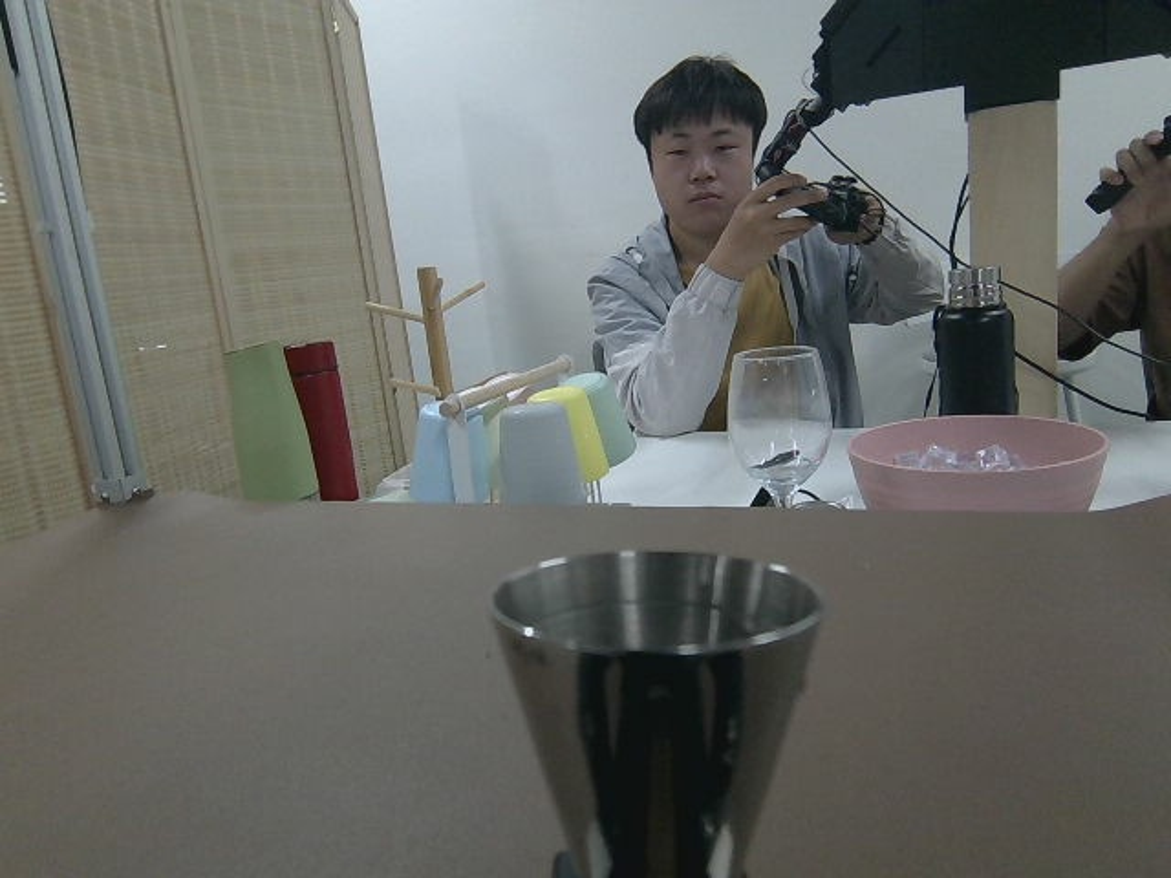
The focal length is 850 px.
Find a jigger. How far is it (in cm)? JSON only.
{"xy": [655, 663], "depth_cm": 13.6}
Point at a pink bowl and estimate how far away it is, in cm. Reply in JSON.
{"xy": [1001, 492], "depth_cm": 61.0}
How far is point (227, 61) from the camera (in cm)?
158.2
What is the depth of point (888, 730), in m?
0.307
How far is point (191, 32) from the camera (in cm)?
150.8
